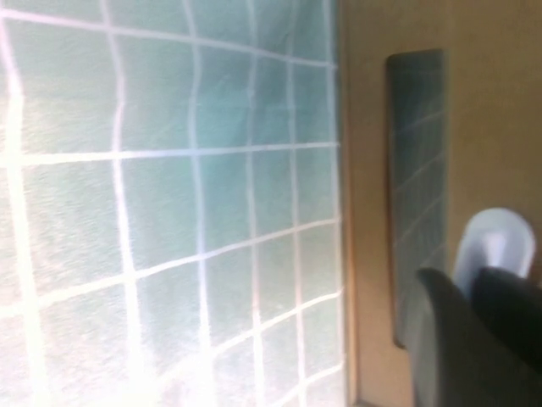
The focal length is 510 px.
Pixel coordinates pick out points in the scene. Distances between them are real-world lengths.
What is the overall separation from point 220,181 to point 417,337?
15.0 centimetres

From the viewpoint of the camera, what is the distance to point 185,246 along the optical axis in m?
0.227

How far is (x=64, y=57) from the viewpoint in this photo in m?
0.180

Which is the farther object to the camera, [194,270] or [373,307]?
[373,307]

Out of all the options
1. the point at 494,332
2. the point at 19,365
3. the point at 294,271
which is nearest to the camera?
the point at 494,332

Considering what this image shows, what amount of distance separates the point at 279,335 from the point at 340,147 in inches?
4.91

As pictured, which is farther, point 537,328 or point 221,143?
point 221,143

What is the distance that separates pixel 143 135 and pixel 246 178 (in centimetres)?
6.6

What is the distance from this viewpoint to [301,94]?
294 mm

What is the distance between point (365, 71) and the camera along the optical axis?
0.316 metres

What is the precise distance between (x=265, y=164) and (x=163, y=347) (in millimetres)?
106

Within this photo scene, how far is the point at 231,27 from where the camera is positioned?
246mm

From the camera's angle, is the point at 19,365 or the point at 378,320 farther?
the point at 378,320

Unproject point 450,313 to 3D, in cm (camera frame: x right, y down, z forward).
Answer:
(3.0, 1.7, 8.4)

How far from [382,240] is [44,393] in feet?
0.705

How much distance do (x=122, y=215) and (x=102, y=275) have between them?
0.079 feet

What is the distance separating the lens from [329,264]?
0.324m

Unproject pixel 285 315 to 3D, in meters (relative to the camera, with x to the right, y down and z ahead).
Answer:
(0.012, 0.060, 0.288)

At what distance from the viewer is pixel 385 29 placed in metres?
0.305

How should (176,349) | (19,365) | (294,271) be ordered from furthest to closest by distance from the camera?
(294,271) > (176,349) > (19,365)

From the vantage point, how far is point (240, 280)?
10.13 inches

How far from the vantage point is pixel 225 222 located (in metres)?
0.247

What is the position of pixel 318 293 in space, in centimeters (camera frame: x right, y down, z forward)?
(3.3, 5.2, 31.4)
